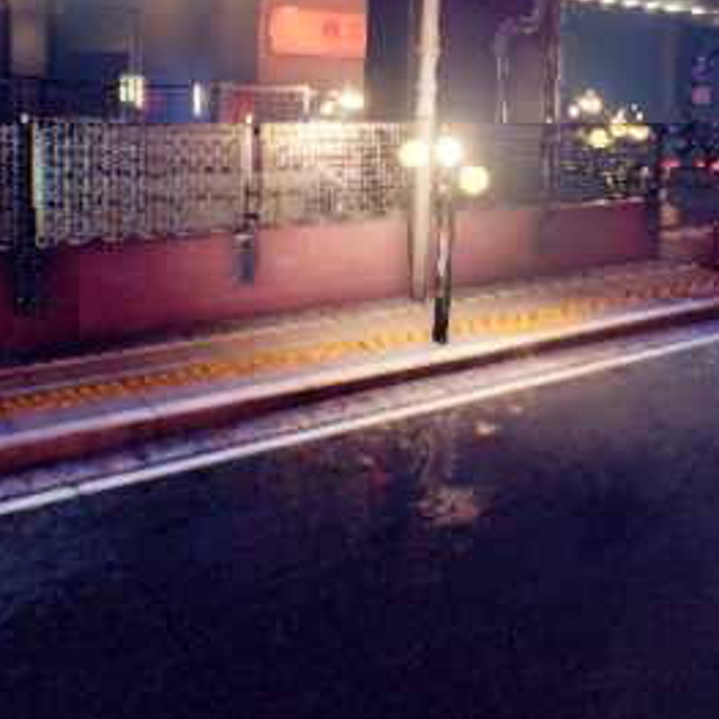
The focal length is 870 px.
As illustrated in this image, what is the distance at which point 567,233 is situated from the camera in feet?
41.2

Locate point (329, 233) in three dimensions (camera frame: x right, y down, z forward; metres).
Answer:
(-0.33, -1.57, 10.41)

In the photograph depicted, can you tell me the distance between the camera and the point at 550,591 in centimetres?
568

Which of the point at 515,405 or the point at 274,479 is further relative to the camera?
the point at 515,405

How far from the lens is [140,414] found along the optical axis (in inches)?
300

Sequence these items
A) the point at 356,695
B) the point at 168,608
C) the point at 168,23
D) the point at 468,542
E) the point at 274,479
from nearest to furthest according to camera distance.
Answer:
the point at 356,695
the point at 168,608
the point at 468,542
the point at 274,479
the point at 168,23

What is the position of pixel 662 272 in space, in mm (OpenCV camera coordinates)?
(4691, -1402, 13145)

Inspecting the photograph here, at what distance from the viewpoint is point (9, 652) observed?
5184 millimetres

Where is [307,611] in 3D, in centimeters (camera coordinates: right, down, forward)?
(-27, 136, 551)

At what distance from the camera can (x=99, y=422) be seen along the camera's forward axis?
7.46 meters

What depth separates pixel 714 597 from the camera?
562cm

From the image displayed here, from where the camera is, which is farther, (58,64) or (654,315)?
(58,64)

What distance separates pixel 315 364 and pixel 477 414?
1668 millimetres

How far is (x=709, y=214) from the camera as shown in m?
17.6

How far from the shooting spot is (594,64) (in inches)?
2766

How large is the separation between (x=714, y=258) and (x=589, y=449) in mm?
7330

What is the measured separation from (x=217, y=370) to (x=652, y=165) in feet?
26.4

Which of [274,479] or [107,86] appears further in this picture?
[107,86]

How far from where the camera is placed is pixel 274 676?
16.4ft

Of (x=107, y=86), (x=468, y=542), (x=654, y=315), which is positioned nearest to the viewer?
(x=468, y=542)

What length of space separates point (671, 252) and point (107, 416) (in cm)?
986

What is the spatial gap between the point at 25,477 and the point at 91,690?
2.51 metres

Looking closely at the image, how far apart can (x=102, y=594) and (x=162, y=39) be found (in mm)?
34500
